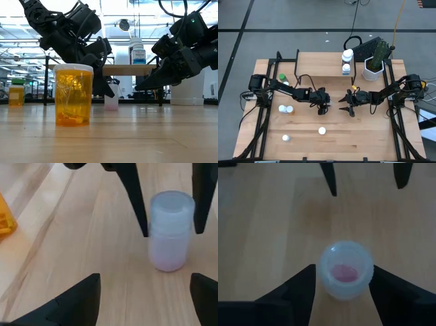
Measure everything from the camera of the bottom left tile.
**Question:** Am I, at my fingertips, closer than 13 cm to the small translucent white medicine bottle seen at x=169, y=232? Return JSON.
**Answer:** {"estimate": true}

